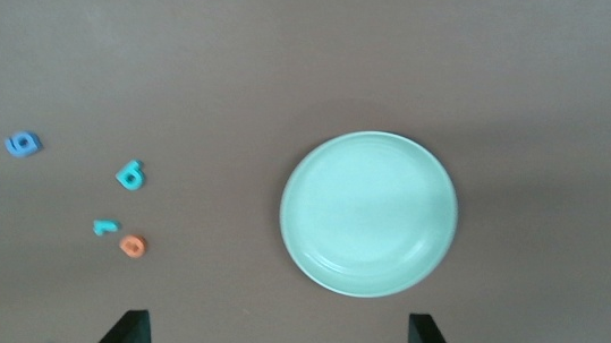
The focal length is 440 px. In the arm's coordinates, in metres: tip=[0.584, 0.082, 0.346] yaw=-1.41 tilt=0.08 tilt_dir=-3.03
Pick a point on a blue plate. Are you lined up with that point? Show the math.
Blue plate: at (368, 213)
Going straight down, the gripper lands at: (300, 156)
Gap right in the picture ≈ 0.079 m
Gap up in the picture ≈ -0.069 m
Picture right, in the arm's axes = (cos(yaw), sin(yaw)) = (cos(-1.41), sin(-1.41)) = (0.160, -0.987)
Picture up, in the arm's axes = (-sin(yaw), cos(yaw)) = (0.987, 0.160)
Move = gap right × picture right + gap up × picture up = 0.079 × (0.160, -0.987) + (-0.069) × (0.987, 0.160) = (-0.055, -0.089) m
Target = tip + move = (0.584, 0.082) + (-0.055, -0.089) = (0.529, -0.007) m
Distance to move = √((-0.055)² + (-0.089)²) = 0.105 m
Lined up (within 0.02 m)? 0.105 ≥ 0.02, so no
